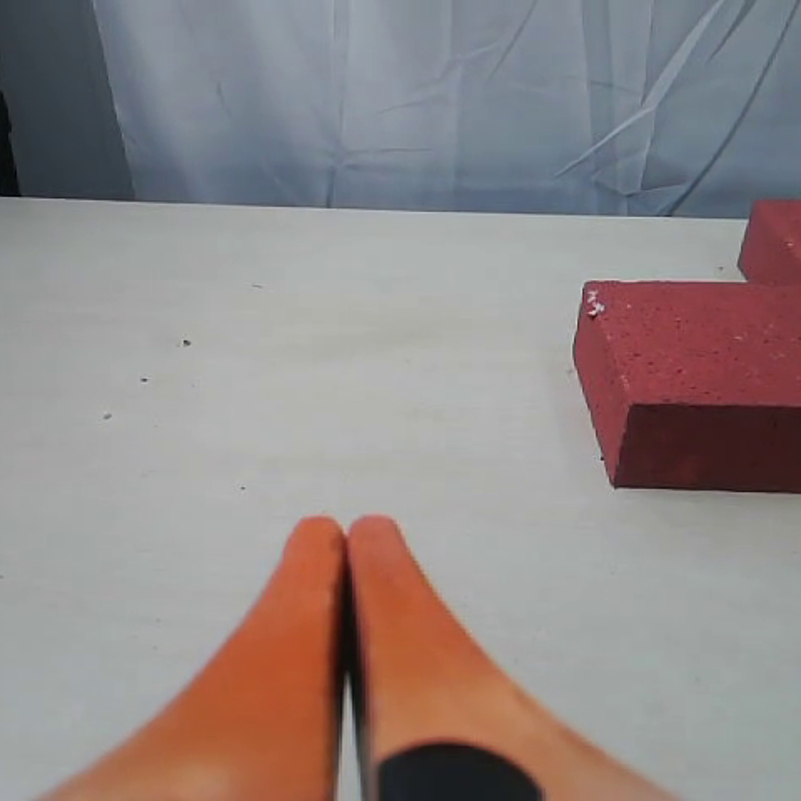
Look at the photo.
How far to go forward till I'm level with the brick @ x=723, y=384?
9.6 inches
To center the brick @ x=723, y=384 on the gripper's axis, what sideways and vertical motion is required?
6.8 inches right / 2.7 inches down
